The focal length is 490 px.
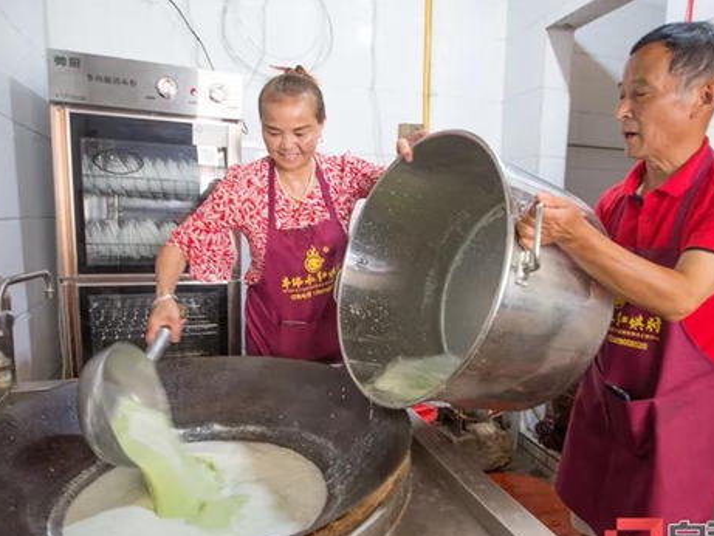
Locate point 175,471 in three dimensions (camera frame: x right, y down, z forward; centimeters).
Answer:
(-30, 33, 77)

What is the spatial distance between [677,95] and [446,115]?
1.82 meters

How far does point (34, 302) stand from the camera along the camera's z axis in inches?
66.8

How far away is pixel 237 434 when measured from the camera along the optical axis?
39.8 inches

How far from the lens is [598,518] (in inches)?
42.5

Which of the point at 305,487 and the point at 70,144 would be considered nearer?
the point at 305,487

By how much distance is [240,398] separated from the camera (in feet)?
3.37

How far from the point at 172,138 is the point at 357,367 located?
1388 millimetres

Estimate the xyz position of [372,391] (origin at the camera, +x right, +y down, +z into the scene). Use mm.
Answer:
(24, 209, 821)

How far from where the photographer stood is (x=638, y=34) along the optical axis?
113 inches

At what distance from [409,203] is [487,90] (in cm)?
198

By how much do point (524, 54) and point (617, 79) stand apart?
66cm

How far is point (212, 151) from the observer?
193 centimetres

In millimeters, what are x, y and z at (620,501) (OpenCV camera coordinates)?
(532, 475, 1014)

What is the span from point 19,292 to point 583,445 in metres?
1.71

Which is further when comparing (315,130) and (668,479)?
(315,130)

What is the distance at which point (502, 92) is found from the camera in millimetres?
2773

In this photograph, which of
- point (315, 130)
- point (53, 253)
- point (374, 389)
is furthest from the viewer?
point (53, 253)

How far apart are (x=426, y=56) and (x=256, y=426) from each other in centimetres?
218

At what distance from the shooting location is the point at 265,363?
101cm

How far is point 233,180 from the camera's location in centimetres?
131

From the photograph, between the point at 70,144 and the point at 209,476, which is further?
the point at 70,144

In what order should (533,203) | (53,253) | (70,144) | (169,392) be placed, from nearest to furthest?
(533,203) → (169,392) → (70,144) → (53,253)
